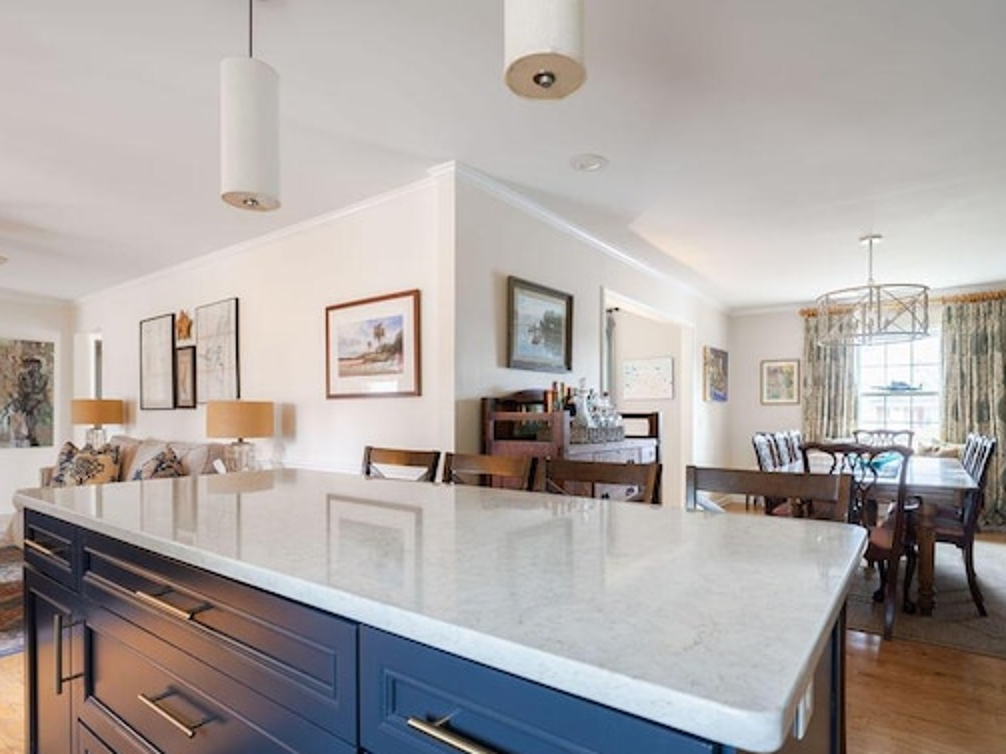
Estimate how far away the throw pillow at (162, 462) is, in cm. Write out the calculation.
Edge pixels: (132, 476), (186, 472)
Actual size: about 36.7 cm
Size in the image = sqrt((186 - 132)^2 + (476 - 472)^2) = 54 px
Focal length: about 580 px
Distance from the camera = focal length * actual size / size in the image = 580 * 36.7 / 54 = 394.2 cm
